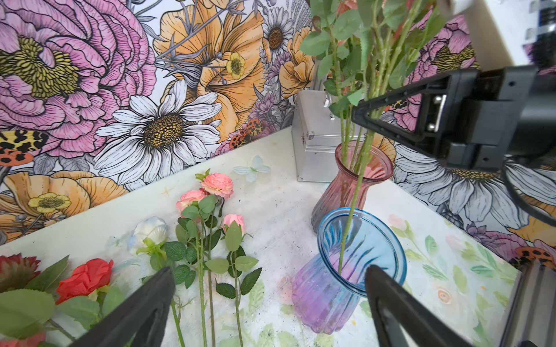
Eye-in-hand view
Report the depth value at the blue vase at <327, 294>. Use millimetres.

I'd say 268 millimetres.

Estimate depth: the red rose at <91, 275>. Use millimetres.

347 millimetres.

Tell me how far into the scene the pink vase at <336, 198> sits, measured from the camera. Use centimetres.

40.3 centimetres, roughly.

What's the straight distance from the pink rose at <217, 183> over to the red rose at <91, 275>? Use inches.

Looks like 10.5 inches.

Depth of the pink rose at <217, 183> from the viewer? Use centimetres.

It's 46.2 centimetres away.

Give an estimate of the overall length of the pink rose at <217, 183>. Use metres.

0.071 metres.

